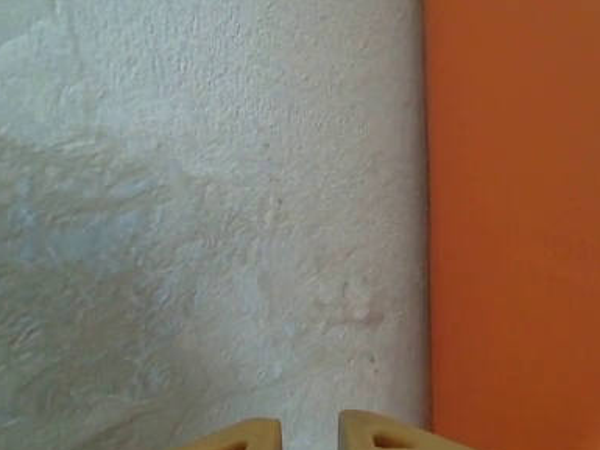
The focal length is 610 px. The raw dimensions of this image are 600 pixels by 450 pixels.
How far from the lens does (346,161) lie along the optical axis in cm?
12.7

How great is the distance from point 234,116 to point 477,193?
5.1cm

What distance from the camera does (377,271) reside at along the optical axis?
130mm

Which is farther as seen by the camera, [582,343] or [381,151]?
[381,151]

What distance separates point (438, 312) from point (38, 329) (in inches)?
3.13

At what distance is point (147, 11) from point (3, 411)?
6.9 cm

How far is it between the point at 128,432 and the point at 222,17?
0.07m

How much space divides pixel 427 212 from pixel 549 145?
0.120ft

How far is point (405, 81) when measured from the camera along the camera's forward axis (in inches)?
5.46

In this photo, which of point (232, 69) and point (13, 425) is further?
point (232, 69)

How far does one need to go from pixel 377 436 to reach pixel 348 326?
0.139ft

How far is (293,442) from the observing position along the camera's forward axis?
0.378 feet

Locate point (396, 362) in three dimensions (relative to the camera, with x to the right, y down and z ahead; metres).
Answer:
(0.021, 0.029, 0.131)

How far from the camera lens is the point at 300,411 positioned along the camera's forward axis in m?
0.12

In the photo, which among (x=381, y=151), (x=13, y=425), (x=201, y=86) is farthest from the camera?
(x=381, y=151)

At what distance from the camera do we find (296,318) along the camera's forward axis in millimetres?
118

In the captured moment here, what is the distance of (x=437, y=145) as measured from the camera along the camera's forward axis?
133 millimetres

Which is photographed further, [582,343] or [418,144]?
[418,144]

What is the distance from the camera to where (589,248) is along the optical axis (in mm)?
101

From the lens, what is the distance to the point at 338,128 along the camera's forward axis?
12.7 cm

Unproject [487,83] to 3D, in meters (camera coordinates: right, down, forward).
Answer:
(0.037, -0.028, 0.121)

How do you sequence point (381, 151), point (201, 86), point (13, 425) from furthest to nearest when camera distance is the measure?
1. point (381, 151)
2. point (201, 86)
3. point (13, 425)

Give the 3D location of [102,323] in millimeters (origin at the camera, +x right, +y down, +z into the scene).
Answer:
(-32, 16, 97)
